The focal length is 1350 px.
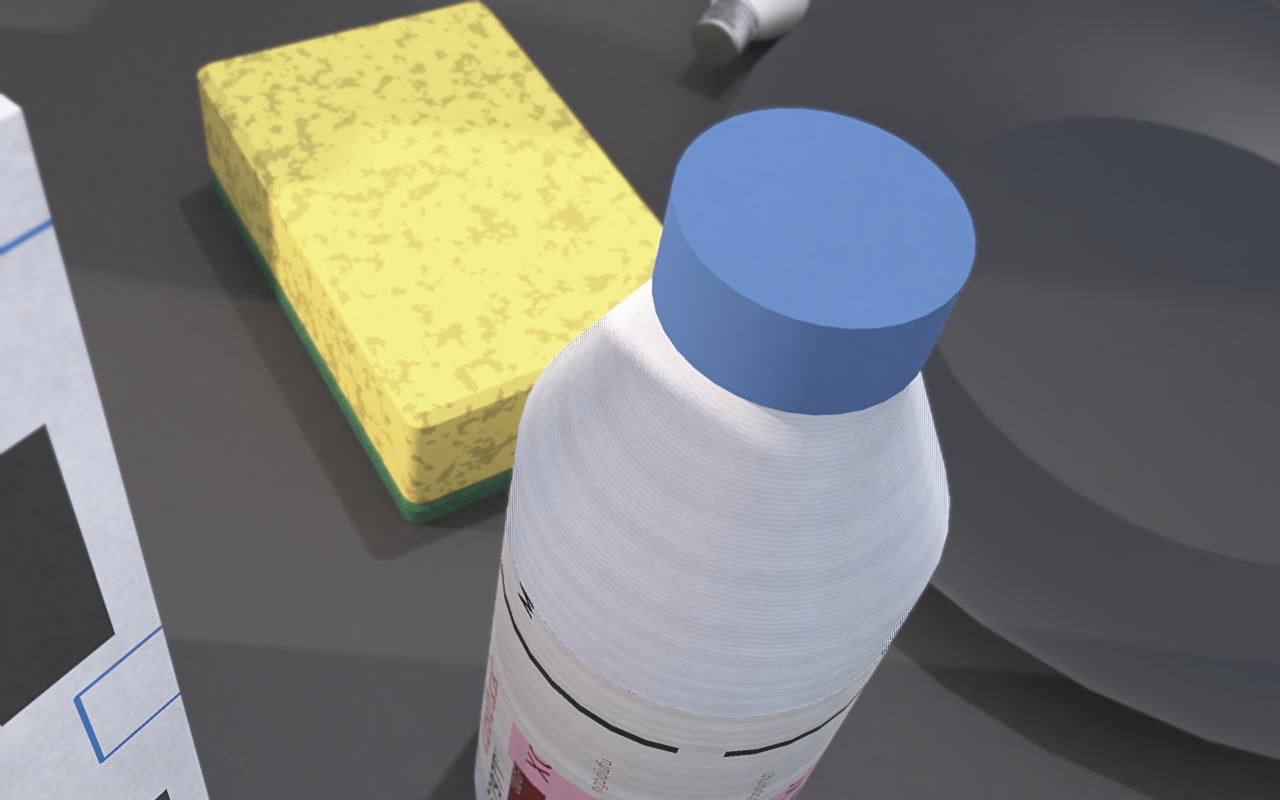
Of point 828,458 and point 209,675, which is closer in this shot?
point 828,458

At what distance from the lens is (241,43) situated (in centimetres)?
34.3

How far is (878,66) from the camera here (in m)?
0.356

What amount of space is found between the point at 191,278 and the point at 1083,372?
202 mm

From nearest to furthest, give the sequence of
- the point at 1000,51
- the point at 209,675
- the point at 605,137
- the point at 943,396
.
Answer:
the point at 209,675 → the point at 943,396 → the point at 605,137 → the point at 1000,51

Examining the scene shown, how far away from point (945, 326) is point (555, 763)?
0.549 feet

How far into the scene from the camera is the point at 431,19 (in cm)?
30.6

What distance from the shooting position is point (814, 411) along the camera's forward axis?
131 millimetres

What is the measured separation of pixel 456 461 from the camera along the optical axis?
0.829ft

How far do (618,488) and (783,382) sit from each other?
1.00 inches

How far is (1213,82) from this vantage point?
380 mm

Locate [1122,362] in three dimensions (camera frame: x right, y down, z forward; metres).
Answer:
(0.113, -0.009, 0.314)

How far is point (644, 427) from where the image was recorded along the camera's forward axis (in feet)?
0.462

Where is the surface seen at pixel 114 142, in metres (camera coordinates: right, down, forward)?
(-0.123, -0.060, 0.315)

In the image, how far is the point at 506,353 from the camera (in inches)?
9.82

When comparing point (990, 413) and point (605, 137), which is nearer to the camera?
point (990, 413)
